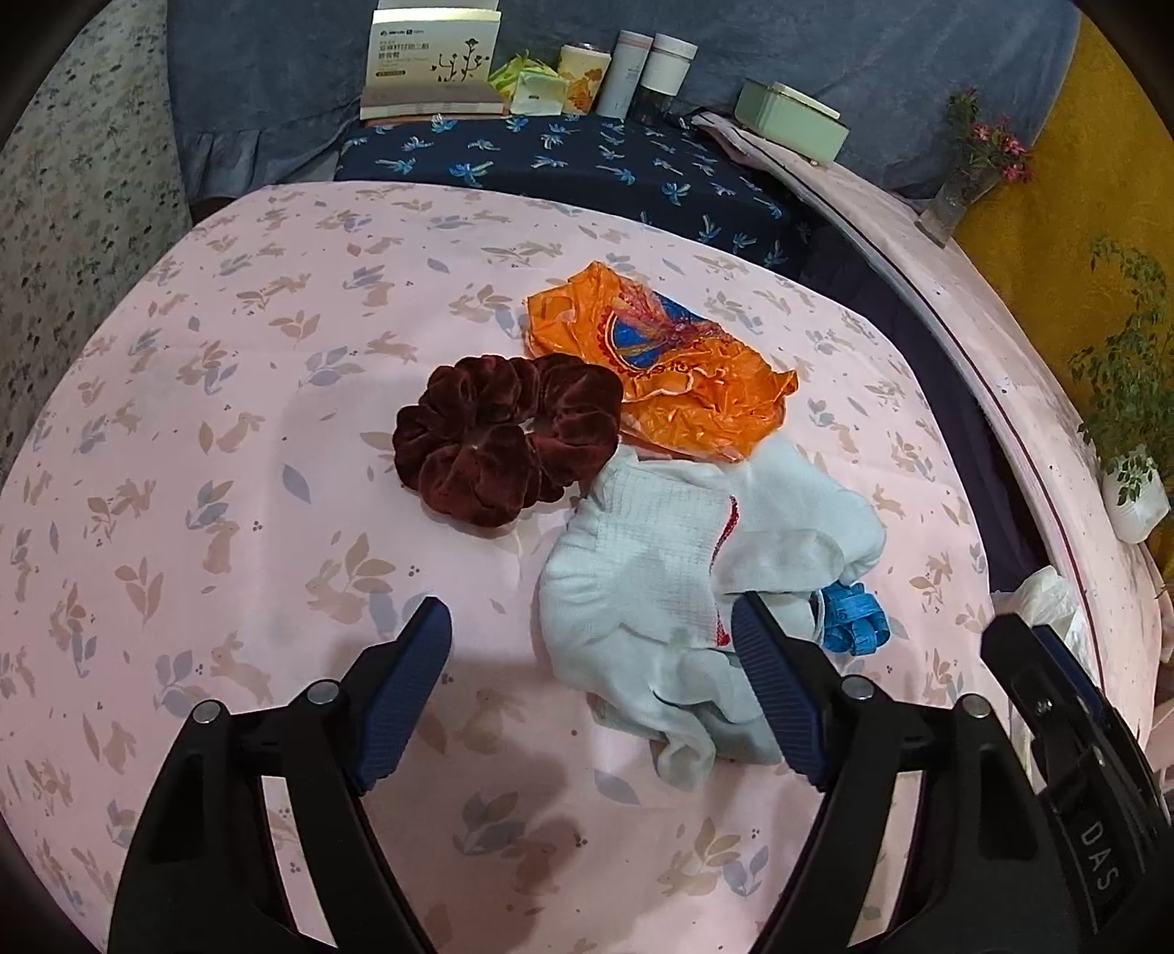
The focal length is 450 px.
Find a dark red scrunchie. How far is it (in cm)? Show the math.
Pixel: (462, 445)
Edge pixels: (392, 443), (618, 438)
Apparent span = √((618 − 392)² + (443 − 438)²) = 226 px
Physical span ≈ 8.3 cm
Depth = focal length × physical span / apparent span = 450 × 8.3 / 226 = 16.5 cm
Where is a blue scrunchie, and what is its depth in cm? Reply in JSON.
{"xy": [853, 621], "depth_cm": 16.0}
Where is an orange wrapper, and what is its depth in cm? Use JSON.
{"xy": [703, 395], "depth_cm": 18.2}
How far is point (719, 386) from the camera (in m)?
0.185
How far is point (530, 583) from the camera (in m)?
0.160
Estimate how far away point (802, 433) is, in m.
0.241
